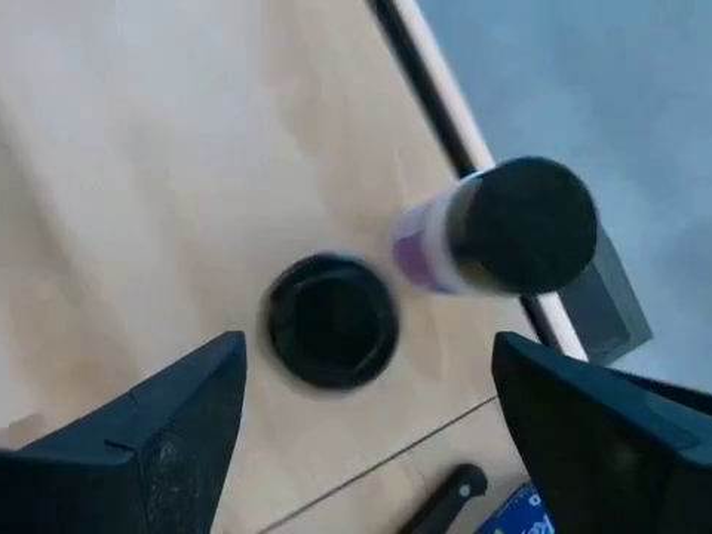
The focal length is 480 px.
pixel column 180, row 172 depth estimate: 24.5 cm
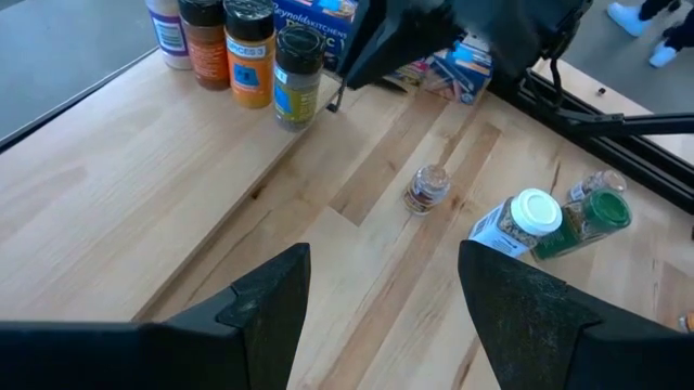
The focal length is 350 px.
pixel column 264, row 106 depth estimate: 39.7 cm
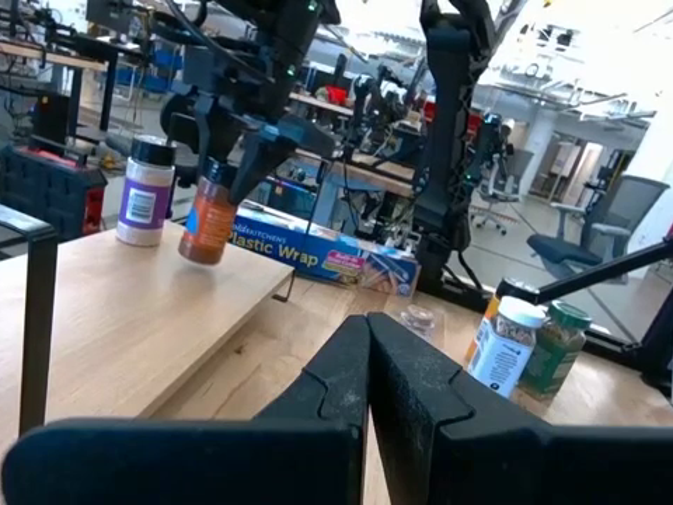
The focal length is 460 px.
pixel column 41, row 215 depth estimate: 226.4 cm
